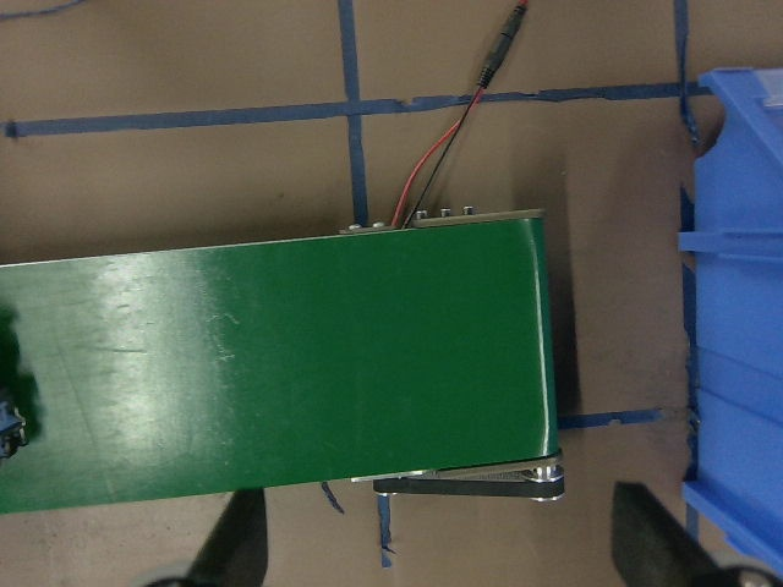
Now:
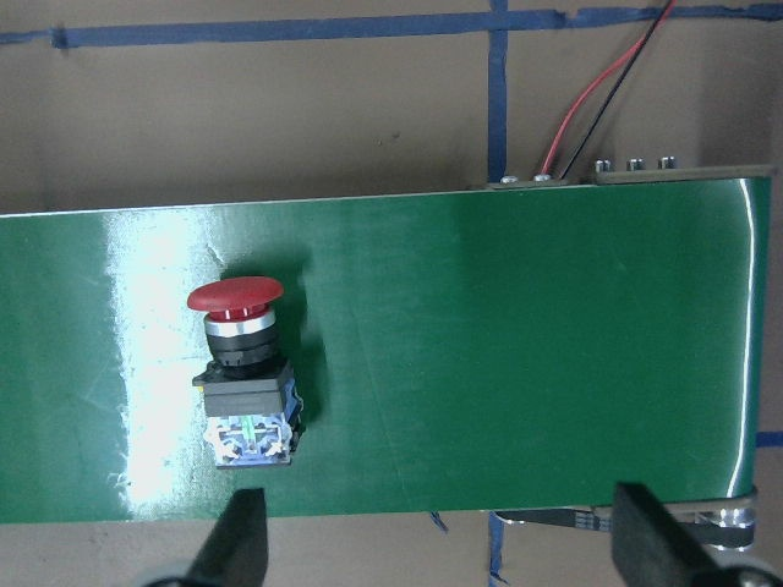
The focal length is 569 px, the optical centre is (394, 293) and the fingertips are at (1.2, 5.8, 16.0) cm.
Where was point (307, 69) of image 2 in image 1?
[208, 147]
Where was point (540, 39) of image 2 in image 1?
[386, 121]
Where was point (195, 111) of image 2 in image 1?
[120, 182]
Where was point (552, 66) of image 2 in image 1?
[396, 140]
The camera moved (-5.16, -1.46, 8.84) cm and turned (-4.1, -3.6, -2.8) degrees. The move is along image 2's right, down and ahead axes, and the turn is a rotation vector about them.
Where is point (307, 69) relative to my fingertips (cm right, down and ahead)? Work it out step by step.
Match in image 1: (208, 147)
Lens distortion: small
Without the rotation = (208, 147) rotated by (4.1, 3.6, 2.8) degrees = (252, 98)
Shift in x = 252 - 307 = -55 px
Pixels from centre = 252 - 394 = -142 px
Depth = (focal length * move right - pixels from centre * move ahead) / shift = (569 * (-5.16) - (-142) * 8.84) / (-55) = (-2936.04 - (-1255.28)) / (-55) = -1680.76 / (-55) = 30.6 cm
Right of the camera = (x - centre x) * depth / focal length = (307 - 394) * 30.6 / 569 = -4.7 cm
Down from the camera = (y - centre y) * depth / focal length = (69 - 293) * 30.6 / 569 = -12.0 cm
Offset = (right, down, depth) - fingertips = (-4.7, -12.0, 30.6) - (1.2, 5.8, 16.0) = (-5.9, -17.8, 14.6) cm
Would the fingertips close on that exact spot? no
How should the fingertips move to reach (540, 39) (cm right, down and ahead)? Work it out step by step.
Match in image 1: (386, 121)
Lens distortion: small
Without the rotation = (386, 121) rotated by (4.1, 3.6, 2.8) degrees = (432, 76)
Shift in x = 432 - 540 = -108 px
Pixels from centre = 432 - 394 = 38 px
Depth = (focal length * move right - pixels from centre * move ahead) / shift = (569 * (-5.16) - 38 * 8.84) / (-108) = (-2936.04 - 335.92) / (-108) = -3271.96 / (-108) = 30.3 cm
Right of the camera = (x - centre x) * depth / focal length = (540 - 394) * 30.3 / 569 = 7.8 cm
Down from the camera = (y - centre y) * depth / focal length = (39 - 293) * 30.3 / 569 = -13.5 cm
Offset = (right, down, depth) - fingertips = (7.8, -13.5, 30.3) - (1.2, 5.8, 16.0) = (6.6, -19.3, 14.3) cm
Would the fingertips close on that exact spot? no
